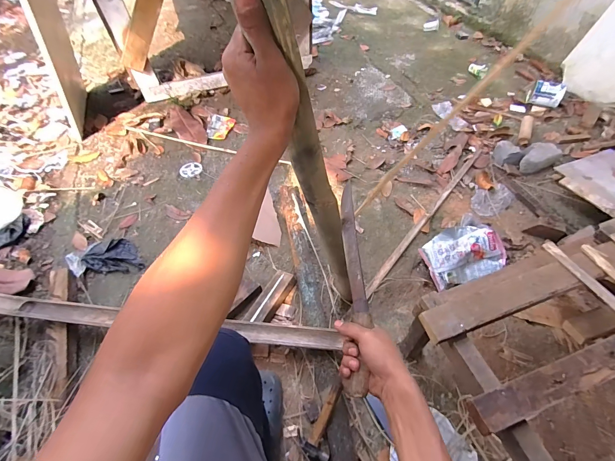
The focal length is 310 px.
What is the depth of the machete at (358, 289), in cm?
51.7
